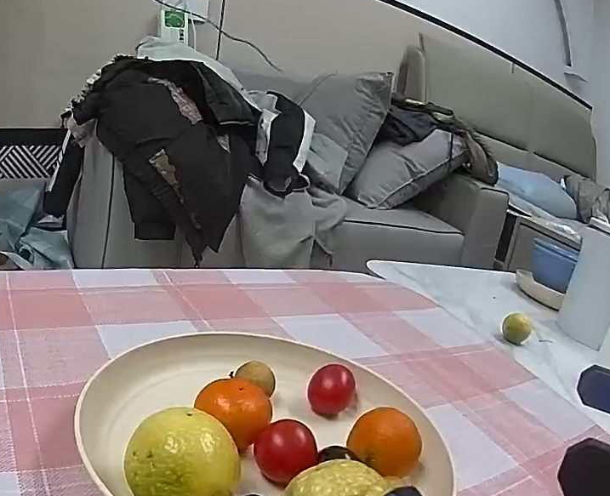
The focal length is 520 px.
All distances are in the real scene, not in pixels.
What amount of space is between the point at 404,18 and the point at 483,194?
1.02 metres

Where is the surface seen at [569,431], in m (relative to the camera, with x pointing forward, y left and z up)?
(0.371, -0.225, -0.132)

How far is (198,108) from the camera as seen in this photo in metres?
1.12

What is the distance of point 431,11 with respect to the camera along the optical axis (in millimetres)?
2366

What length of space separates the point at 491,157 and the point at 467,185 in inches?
5.09

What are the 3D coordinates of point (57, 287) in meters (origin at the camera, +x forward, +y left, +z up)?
(0.402, 0.205, -0.030)

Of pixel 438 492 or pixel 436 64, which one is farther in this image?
pixel 436 64

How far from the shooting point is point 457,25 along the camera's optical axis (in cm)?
247.7

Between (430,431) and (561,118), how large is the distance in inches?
130.35

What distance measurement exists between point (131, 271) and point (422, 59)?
2.12m

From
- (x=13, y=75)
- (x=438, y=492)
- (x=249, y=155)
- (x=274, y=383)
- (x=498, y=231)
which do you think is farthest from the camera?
(x=498, y=231)

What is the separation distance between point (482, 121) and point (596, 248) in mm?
1797

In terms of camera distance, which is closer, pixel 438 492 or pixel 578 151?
pixel 438 492

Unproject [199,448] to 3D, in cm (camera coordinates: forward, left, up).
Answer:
(18.8, 3.9, -7.7)

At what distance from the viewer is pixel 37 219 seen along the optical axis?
1544mm

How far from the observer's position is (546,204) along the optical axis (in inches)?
87.01

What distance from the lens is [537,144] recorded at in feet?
9.39

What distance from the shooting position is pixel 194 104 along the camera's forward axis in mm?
1119

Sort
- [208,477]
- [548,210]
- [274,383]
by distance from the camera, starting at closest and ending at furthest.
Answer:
[208,477] → [274,383] → [548,210]

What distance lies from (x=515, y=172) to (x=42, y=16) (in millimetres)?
2029

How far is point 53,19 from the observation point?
149.8 cm

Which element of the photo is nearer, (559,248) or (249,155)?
(559,248)

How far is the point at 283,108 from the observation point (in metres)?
1.44
